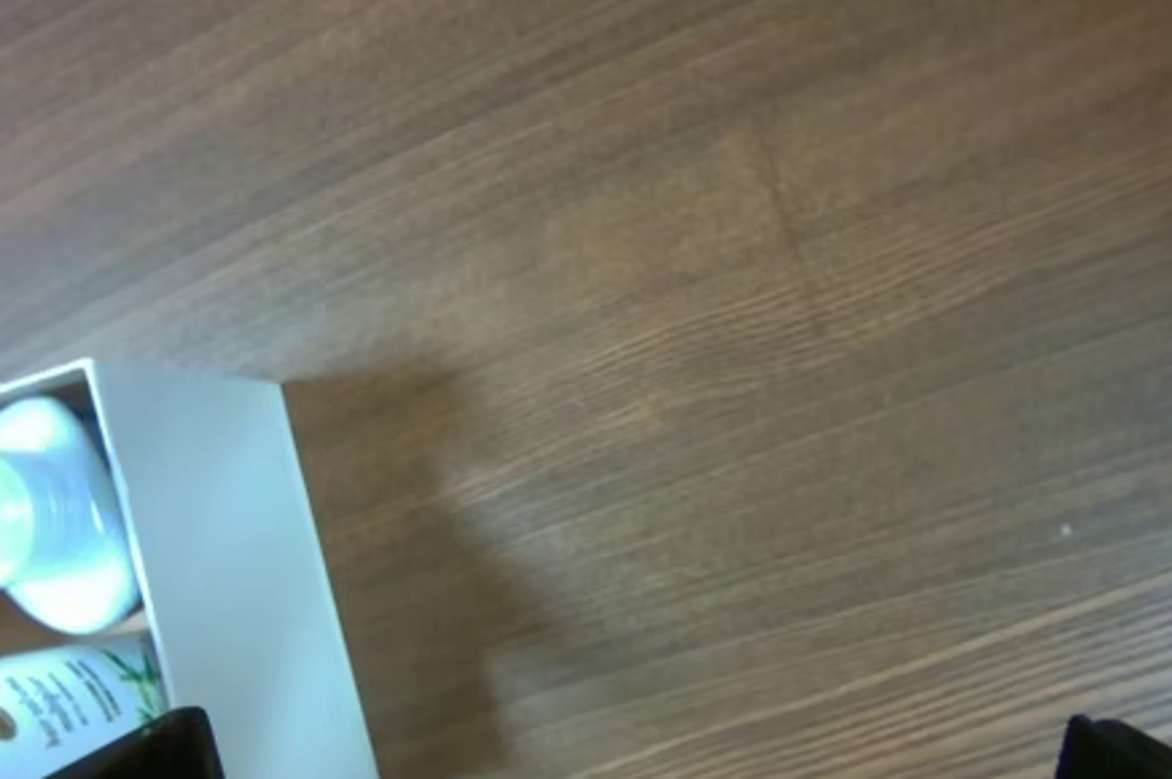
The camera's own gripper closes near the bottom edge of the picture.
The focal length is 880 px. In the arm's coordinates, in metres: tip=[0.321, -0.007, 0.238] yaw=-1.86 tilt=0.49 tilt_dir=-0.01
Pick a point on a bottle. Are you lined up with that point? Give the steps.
Bottle: at (9, 522)
Where the gripper would land: (758, 550)
Gap right in the picture ≈ -0.216 m
Gap up in the picture ≈ 0.014 m
Picture right, in the arm's axes = (cos(yaw), sin(yaw)) = (cos(-1.86), sin(-1.86)) = (-0.285, -0.958)
Picture up, in the arm's axes = (-sin(yaw), cos(yaw)) = (0.958, -0.285)
Move = gap right · picture right + gap up · picture up = -0.216 · (-0.285, -0.958) + 0.014 · (0.958, -0.285) = (0.075, 0.203) m
New position = tip + move = (0.321, -0.007) + (0.075, 0.203) = (0.396, 0.196) m
Length of the move = √(0.075² + 0.203²) = 0.216 m
Lined up (within 0.02 m)? 0.216 ≥ 0.02, so no
